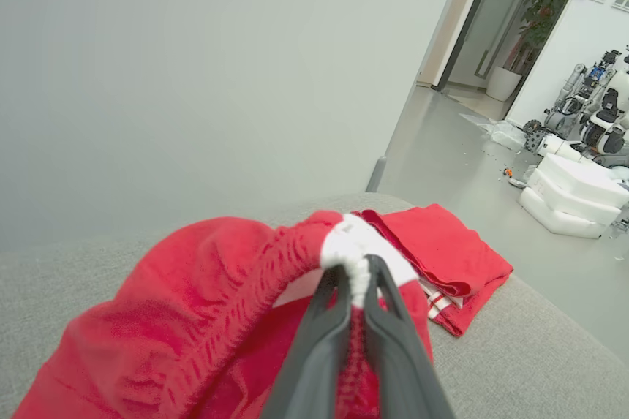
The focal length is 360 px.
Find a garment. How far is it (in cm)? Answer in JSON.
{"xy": [460, 266], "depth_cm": 39.7}
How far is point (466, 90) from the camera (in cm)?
443.8
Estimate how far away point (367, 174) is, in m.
1.093
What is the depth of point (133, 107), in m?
0.538
